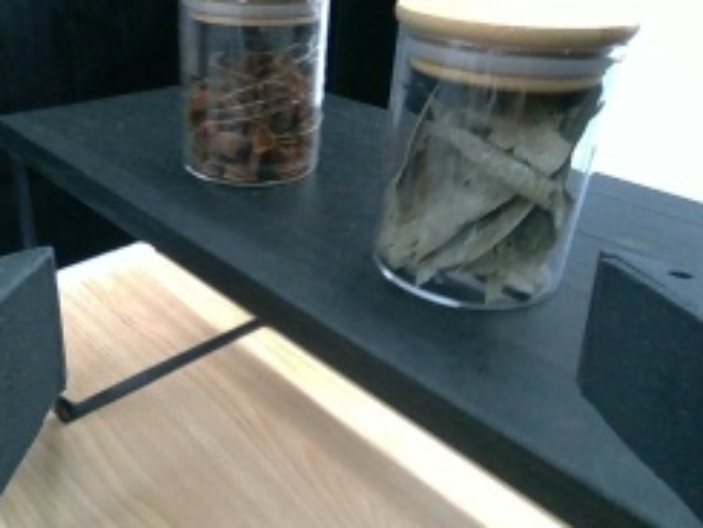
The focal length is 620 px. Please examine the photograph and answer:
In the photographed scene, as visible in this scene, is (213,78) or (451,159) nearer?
(451,159)

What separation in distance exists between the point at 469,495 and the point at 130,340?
0.287m

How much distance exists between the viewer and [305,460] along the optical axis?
0.421m

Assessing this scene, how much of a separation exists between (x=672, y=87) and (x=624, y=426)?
1.749 metres

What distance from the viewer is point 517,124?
178mm

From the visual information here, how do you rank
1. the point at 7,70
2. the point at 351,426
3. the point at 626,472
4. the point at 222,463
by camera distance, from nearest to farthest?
the point at 626,472
the point at 222,463
the point at 351,426
the point at 7,70

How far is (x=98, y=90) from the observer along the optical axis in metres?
1.262

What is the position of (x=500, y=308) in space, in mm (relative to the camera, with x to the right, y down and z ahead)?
(46, 14, 204)

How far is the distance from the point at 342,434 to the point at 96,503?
0.559 feet

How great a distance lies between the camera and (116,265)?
0.606 meters

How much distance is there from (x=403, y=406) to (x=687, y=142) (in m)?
1.715

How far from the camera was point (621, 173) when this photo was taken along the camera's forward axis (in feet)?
5.810

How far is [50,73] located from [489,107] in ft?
4.029

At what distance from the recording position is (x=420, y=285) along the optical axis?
0.672ft

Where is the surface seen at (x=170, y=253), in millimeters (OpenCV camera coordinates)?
(-71, -4, 238)

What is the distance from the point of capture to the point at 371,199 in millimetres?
273

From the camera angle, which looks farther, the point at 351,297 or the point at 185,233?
the point at 185,233

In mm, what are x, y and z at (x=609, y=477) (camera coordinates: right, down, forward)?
(57, 48, 149)

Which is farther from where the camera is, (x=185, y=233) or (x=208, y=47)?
(x=208, y=47)

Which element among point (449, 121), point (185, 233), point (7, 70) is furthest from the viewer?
point (7, 70)

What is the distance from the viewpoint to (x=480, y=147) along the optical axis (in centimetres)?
18.2

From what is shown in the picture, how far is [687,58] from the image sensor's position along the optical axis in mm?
1574

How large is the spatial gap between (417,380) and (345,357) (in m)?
0.025
